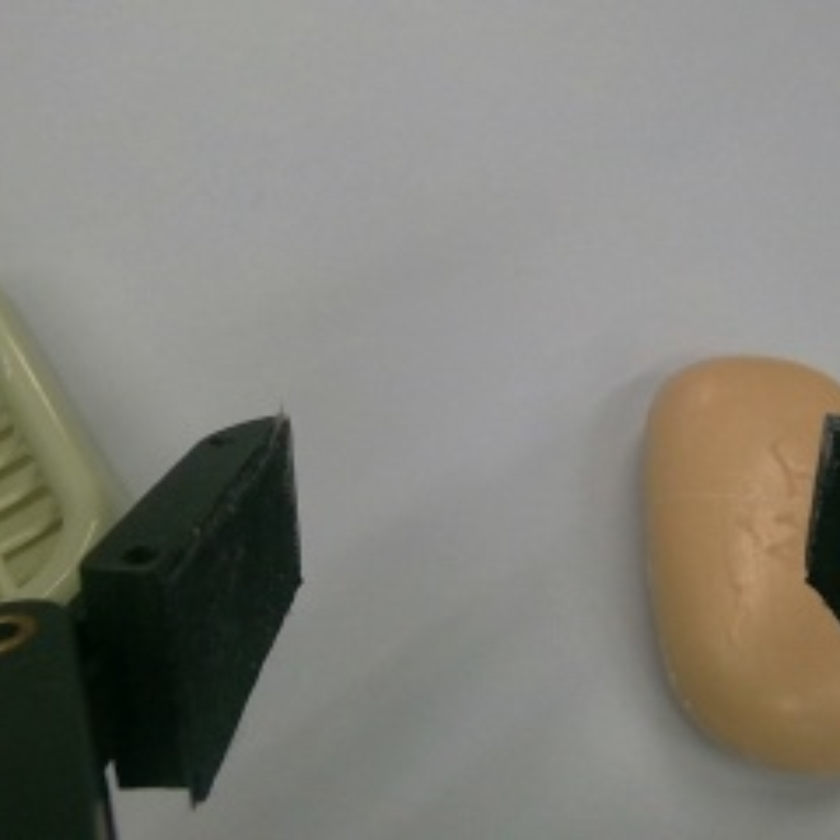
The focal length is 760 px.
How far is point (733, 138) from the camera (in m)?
0.255
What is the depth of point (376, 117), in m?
0.249
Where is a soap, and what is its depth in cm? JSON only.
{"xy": [778, 687], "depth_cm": 13.8}
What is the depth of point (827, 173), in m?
0.248
